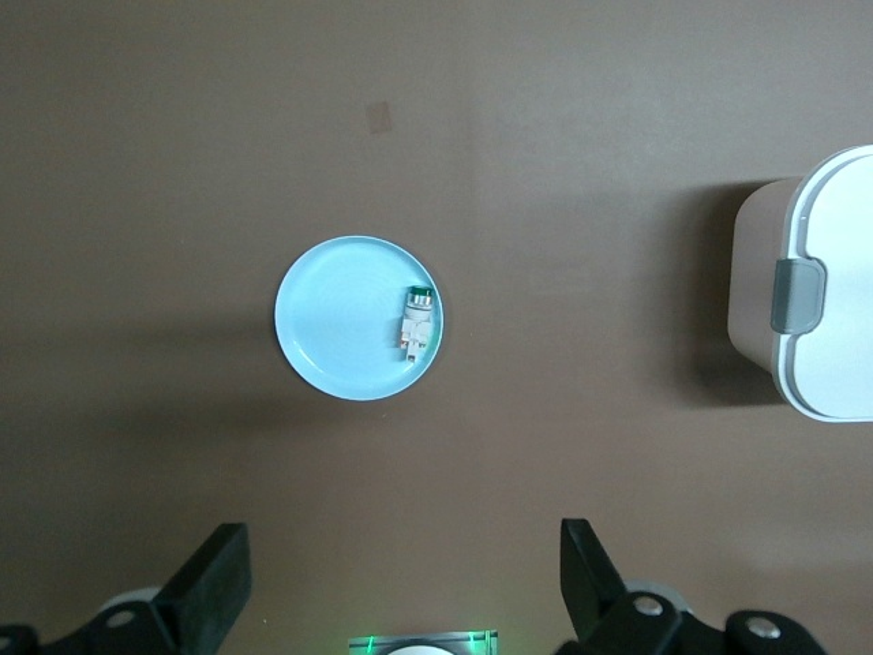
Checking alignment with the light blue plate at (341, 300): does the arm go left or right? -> Left.
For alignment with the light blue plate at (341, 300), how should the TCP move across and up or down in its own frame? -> Left: 0.101 m, then up: 0.060 m.
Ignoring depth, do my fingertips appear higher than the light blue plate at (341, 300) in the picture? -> No.
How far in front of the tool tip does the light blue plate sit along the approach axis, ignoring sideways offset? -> 0.433 m.
